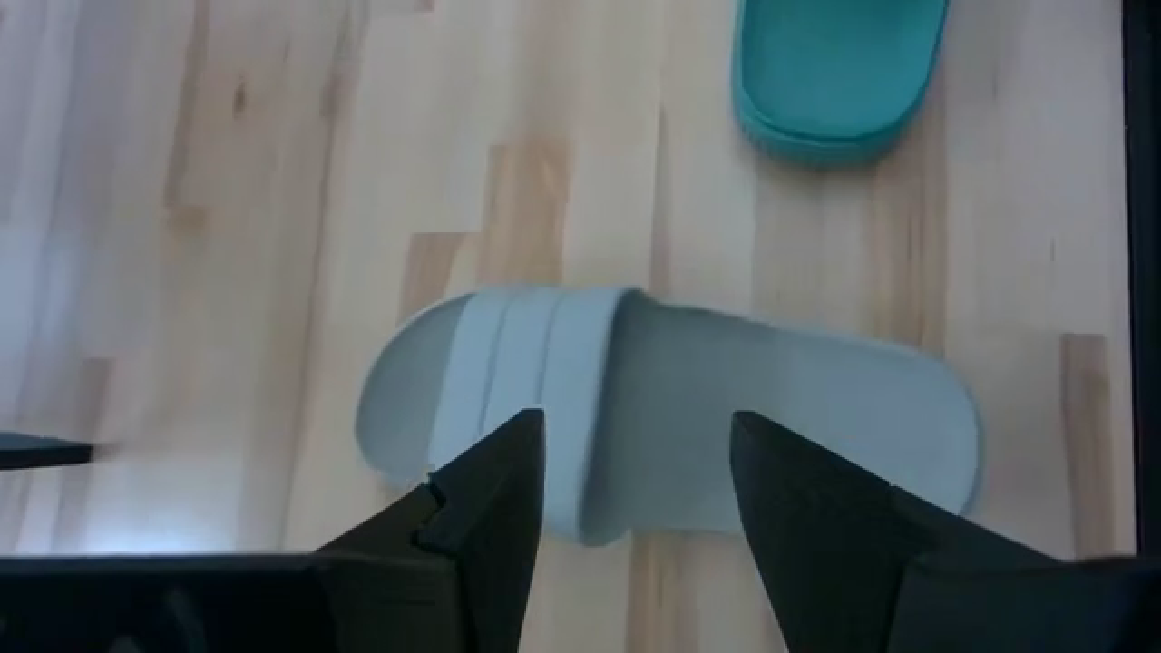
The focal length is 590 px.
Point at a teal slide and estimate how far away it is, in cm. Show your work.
Pixel: (639, 369)
Opposite edges: (358, 415), (975, 415)
Size in the image = 975 − 358 = 617 px
Physical size ≈ 26.8 cm
Depth = focal length × physical size / size in the image = 590 × 26.8 / 617 = 25.6 cm
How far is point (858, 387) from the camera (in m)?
0.23
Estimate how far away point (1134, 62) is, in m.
0.24
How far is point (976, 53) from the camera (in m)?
0.26
